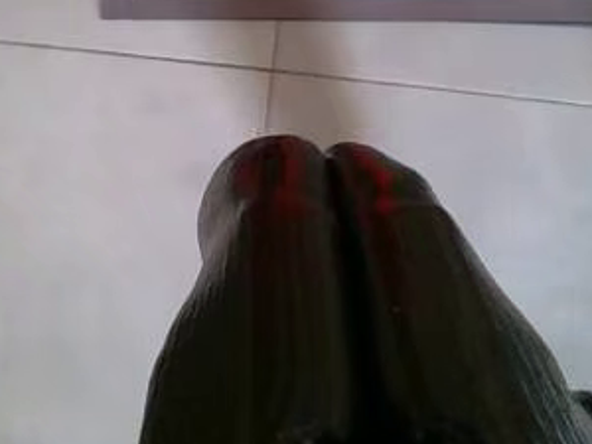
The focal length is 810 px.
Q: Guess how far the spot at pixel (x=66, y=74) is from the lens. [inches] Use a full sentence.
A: Seen from the camera, the spot at pixel (x=66, y=74) lies at a depth of 25.2 inches.
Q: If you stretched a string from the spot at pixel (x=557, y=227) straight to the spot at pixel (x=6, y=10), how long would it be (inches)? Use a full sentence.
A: The vector from the spot at pixel (x=557, y=227) to the spot at pixel (x=6, y=10) has a length of 18.8 inches.
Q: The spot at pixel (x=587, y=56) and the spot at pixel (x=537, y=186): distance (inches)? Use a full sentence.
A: Measured in 3D, the distance from the spot at pixel (x=587, y=56) to the spot at pixel (x=537, y=186) is 4.3 inches.
